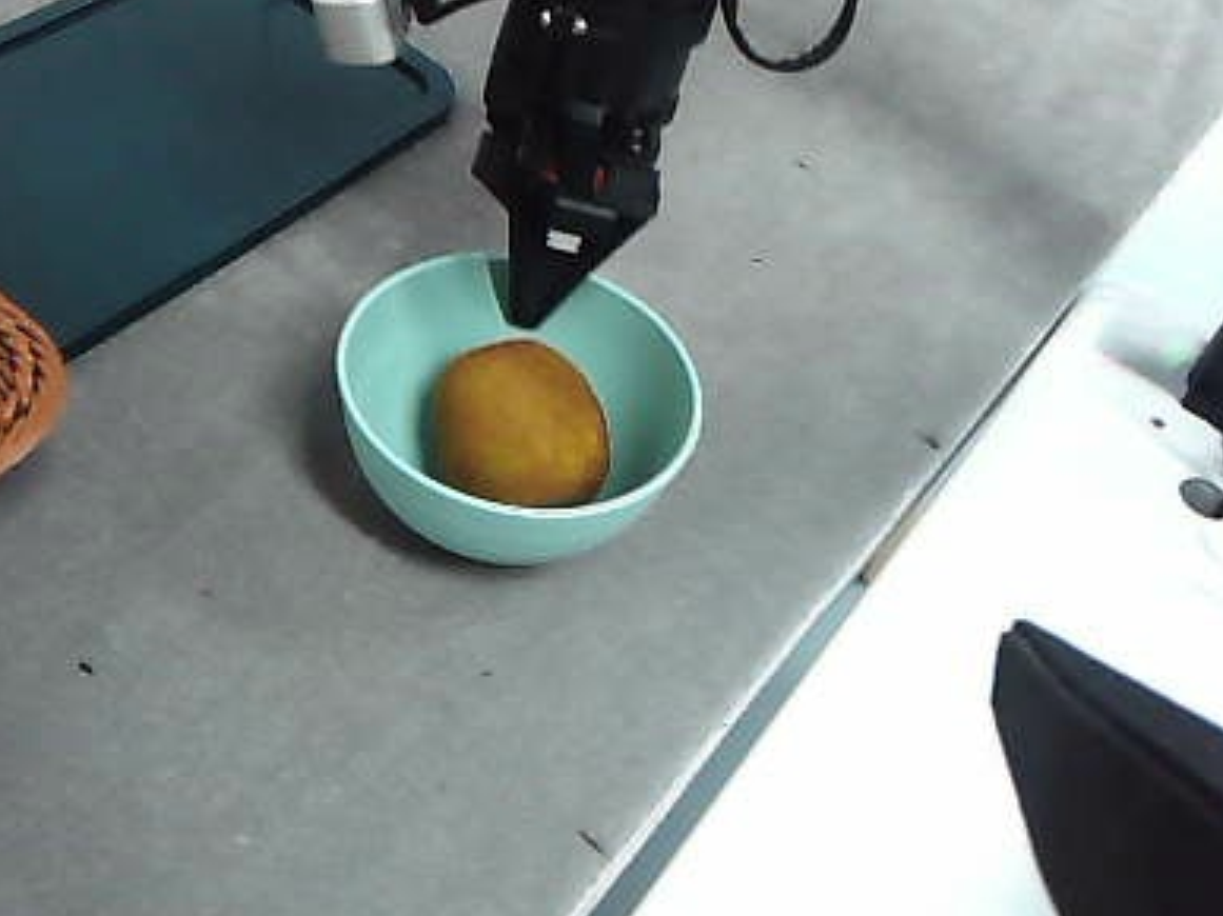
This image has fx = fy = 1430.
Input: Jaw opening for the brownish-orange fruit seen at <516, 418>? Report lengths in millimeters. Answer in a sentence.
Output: Width-wise, the brownish-orange fruit seen at <516, 418> comes in at 58 millimeters.
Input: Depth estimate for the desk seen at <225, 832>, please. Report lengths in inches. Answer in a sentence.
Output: From the viewpoint of this photo, the desk seen at <225, 832> is 15.9 inches away.
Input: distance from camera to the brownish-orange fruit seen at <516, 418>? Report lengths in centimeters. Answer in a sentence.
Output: The brownish-orange fruit seen at <516, 418> appears at a camera distance of 46.4 centimeters.
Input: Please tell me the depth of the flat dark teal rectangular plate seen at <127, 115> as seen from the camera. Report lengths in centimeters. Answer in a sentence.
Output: Along the camera's viewing axis, the flat dark teal rectangular plate seen at <127, 115> is 60.0 centimeters out.
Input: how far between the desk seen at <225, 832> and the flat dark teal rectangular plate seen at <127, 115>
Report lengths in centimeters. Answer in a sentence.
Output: distance from the desk seen at <225, 832> to the flat dark teal rectangular plate seen at <127, 115> is roughly 31.2 centimeters
